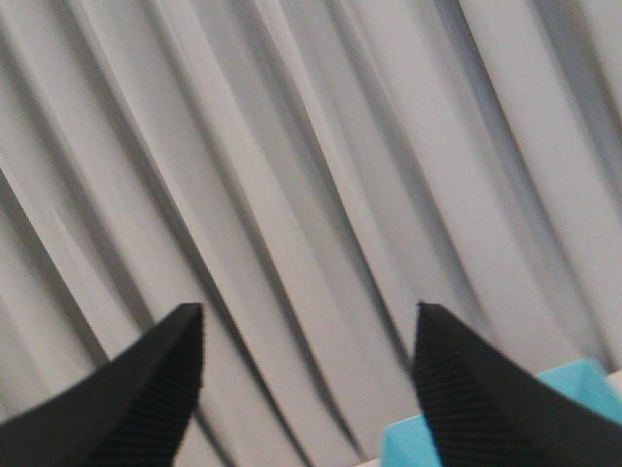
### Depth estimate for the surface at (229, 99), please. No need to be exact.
624 mm

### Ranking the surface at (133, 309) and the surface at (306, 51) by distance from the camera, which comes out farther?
the surface at (133, 309)

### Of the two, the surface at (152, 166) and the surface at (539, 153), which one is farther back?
the surface at (152, 166)

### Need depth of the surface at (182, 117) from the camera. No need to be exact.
671 mm

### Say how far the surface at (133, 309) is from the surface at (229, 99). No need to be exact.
356 mm

